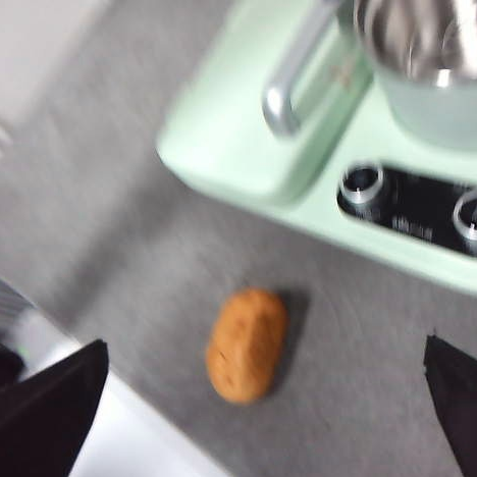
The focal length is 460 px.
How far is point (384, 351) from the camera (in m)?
0.352
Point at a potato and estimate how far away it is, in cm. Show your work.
Position in the image: (248, 336)
Endpoints: (230, 402), (260, 289)
Size in the image = √((260 − 230)² + (402 − 289)²) = 117 px
Real size ≈ 9.1 cm
Depth = focal length × real size ÷ size in the image = 460 × 9.1 ÷ 117 = 35.8 cm
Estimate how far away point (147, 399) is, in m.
0.442
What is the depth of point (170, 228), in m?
0.517
